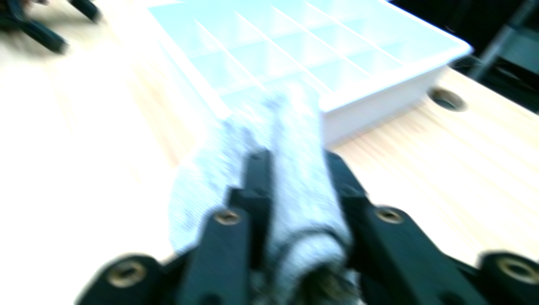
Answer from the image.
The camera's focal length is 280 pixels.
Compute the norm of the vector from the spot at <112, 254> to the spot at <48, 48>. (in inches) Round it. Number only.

12

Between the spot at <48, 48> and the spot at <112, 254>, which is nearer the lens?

spot at <112, 254>

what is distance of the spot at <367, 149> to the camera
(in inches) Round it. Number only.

12

